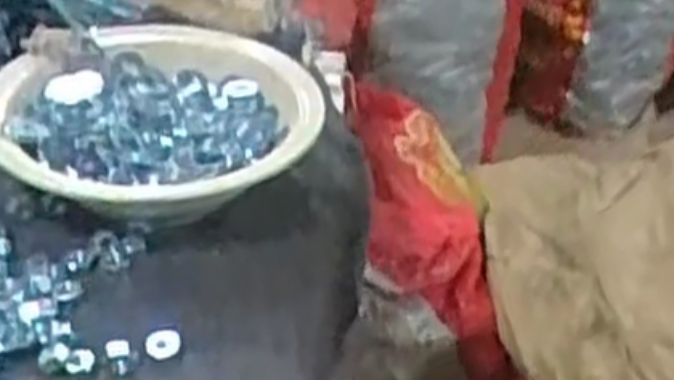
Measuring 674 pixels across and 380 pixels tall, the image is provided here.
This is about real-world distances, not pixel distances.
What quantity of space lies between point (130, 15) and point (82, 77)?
0.387 ft

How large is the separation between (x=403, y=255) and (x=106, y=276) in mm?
309

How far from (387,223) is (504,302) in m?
0.107

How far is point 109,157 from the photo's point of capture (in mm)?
592

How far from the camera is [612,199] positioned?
0.935m

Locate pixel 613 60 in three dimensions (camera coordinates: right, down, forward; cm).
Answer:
(43.2, -20.3, 180.1)

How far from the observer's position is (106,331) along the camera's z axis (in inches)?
20.00

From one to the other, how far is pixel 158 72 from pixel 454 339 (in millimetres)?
294

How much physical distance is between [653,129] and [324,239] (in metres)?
1.389

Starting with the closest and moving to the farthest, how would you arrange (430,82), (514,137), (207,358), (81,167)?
(207,358), (81,167), (430,82), (514,137)

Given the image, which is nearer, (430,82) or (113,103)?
(113,103)

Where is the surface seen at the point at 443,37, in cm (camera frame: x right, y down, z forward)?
(11.7, -16.6, 126.5)

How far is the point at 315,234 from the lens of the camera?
0.588 meters

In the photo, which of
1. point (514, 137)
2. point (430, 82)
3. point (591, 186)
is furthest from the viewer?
point (514, 137)

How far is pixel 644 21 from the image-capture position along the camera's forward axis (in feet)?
5.868

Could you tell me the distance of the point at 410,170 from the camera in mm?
908

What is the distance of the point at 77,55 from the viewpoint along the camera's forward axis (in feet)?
2.163

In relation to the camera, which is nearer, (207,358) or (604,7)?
(207,358)

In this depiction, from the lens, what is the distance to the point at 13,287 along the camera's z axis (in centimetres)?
53.2

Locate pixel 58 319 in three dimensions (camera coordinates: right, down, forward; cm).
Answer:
(-12.3, 5.7, 51.1)

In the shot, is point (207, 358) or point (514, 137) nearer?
point (207, 358)

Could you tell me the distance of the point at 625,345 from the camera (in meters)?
0.811

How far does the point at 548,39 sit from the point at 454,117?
20.46 inches
